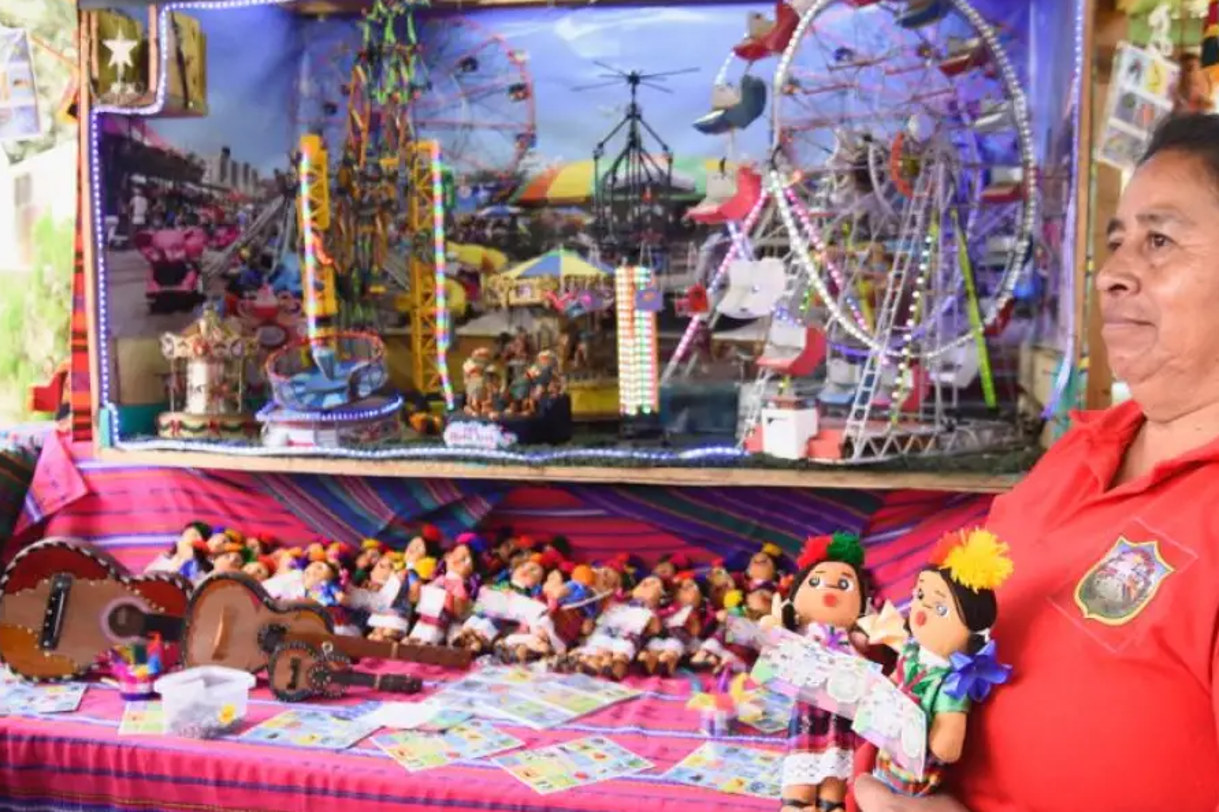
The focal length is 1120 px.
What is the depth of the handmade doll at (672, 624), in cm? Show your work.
Edges: (696, 577), (650, 675)
Actual size ≈ 28.7 cm
Size in the image = √((696 - 650)² + (675 - 577)²) = 108 px
Depth = focal length · actual size / size in the image = 1120 · 28.7 / 108 = 297.6 cm
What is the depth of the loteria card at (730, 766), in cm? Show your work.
Edges: (662, 774), (779, 787)
Actual size ≈ 25.1 cm
Size in the image = √((779 - 662)² + (787 - 774)²) = 118 px
Depth = focal length · actual size / size in the image = 1120 · 25.1 / 118 = 238.2 cm
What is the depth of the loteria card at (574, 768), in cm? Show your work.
Edges: (497, 761), (652, 766)
Actual size ≈ 33.3 cm
Size in the image = √((652 - 497)² + (766 - 761)²) = 155 px
Depth = focal length · actual size / size in the image = 1120 · 33.3 / 155 = 240.6 cm
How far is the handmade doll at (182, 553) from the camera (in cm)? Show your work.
Edges: (205, 522), (158, 572)
Actual size ≈ 21.3 cm
Size in the image = √((205 - 158)² + (572 - 522)²) = 69 px
Depth = focal length · actual size / size in the image = 1120 · 21.3 / 69 = 345.7 cm
